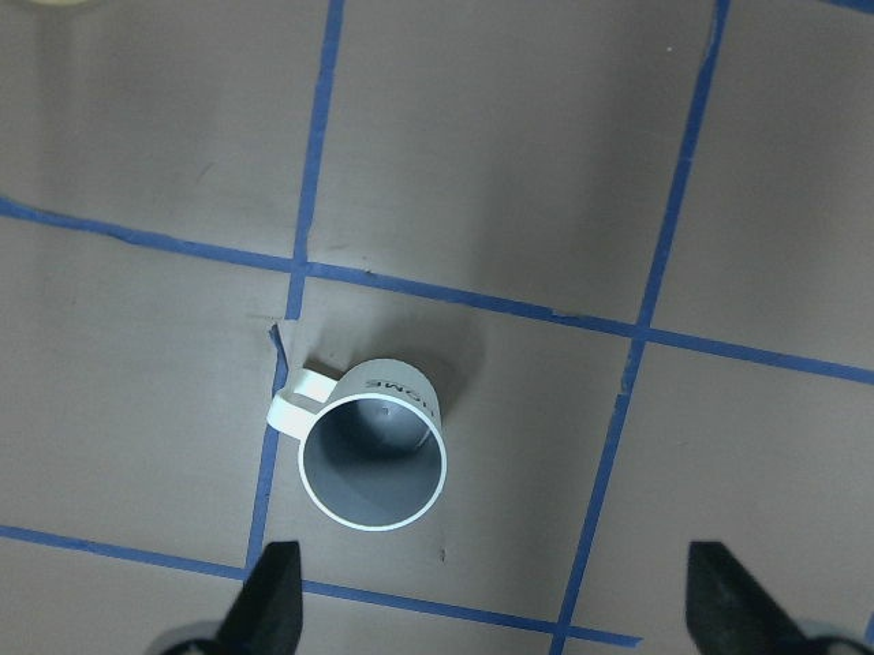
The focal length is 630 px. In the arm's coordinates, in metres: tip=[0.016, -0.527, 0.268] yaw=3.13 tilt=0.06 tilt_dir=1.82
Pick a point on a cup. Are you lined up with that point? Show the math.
Cup: pixel (372, 453)
Where the gripper would land: (454, 341)
Offset right in the picture ~ -0.060 m
Offset up in the picture ~ -0.080 m
Picture right, in the arm's axes = (cos(yaw), sin(yaw)) = (cos(3.13), sin(3.13)) = (-1.000, 0.012)
Picture up, in the arm's axes = (-sin(yaw), cos(yaw)) = (-0.012, -1.000)
Move = offset right * picture right + offset up * picture up = -0.060 * (-1.000, 0.012) + (-0.080) * (-0.012, -1.000) = (0.061, 0.079) m
Goal = tip + move = (0.016, -0.527) + (0.061, 0.079) = (0.077, -0.448) m
Length of the move = sqrt(0.061**2 + 0.079**2) = 0.100 m
Lined up (within 0.02 m)? 0.100 >= 0.02, so no
